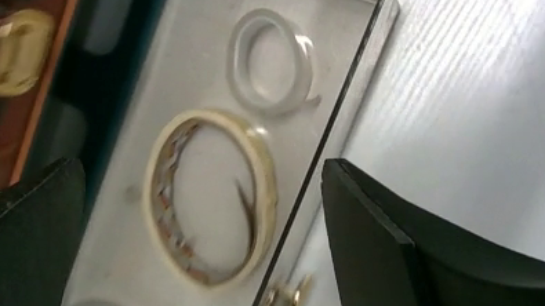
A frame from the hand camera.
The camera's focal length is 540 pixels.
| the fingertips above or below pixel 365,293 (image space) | above |
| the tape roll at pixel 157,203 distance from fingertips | 17.9 cm |
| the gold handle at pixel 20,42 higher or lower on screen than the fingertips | higher |
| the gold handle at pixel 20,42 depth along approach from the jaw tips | 8.6 cm |
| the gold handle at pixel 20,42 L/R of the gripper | left |
